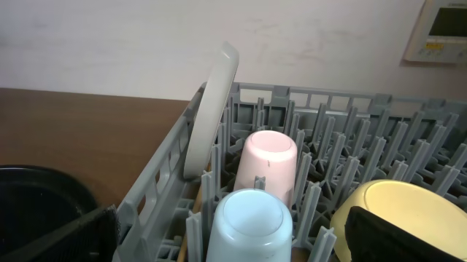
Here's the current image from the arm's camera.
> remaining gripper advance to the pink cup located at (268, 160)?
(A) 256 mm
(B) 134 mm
(B)
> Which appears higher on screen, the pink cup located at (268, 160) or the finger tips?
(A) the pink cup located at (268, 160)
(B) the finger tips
(A)
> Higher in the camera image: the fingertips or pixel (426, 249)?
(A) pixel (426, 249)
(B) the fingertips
(B)
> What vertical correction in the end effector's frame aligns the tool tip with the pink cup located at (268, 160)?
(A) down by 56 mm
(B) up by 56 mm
(A)
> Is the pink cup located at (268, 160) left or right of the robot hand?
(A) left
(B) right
(B)
